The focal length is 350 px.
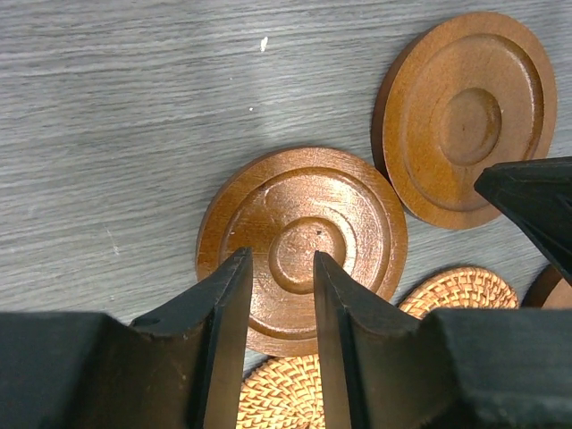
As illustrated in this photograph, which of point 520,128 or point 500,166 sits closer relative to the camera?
point 500,166

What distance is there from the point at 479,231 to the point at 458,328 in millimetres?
206

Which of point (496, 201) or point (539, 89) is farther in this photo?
point (539, 89)

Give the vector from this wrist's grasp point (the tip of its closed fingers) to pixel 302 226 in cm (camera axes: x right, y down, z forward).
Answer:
(1.0, -1.2, 2.4)

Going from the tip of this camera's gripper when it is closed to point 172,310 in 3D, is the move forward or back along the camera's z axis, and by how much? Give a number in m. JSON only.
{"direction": "back", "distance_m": 0.069}

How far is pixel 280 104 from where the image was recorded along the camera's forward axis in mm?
161

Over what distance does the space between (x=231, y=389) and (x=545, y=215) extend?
14.7 centimetres

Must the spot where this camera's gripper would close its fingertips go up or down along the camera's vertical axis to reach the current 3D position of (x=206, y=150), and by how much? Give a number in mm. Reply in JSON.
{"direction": "up", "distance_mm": 46}

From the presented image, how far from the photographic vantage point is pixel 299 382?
19.5 cm

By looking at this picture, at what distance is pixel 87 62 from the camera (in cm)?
13.6

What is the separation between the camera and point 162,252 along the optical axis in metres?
0.162

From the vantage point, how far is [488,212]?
0.197 m

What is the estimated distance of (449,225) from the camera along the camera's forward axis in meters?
0.191

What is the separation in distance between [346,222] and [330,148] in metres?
0.038

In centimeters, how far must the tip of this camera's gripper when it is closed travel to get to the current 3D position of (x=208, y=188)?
4.6

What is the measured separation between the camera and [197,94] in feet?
0.492

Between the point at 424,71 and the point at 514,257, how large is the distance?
14.0 cm

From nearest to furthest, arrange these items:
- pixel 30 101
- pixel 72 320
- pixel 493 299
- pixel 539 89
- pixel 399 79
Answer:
pixel 72 320 → pixel 30 101 → pixel 399 79 → pixel 539 89 → pixel 493 299

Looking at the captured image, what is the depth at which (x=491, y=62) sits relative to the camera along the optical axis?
175 mm

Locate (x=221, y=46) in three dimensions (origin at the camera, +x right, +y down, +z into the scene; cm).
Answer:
(-2.8, -7.2, 14.8)

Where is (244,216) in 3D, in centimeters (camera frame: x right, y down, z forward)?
(-1.9, 0.0, 15.9)

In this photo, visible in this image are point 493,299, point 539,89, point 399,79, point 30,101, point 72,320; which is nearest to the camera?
point 72,320

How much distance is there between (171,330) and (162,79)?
0.382 feet

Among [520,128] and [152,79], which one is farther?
[520,128]

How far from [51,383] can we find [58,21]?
0.148 m

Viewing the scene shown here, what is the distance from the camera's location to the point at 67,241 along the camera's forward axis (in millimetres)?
150

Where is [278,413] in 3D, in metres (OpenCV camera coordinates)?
(-0.004, 0.111, 0.196)
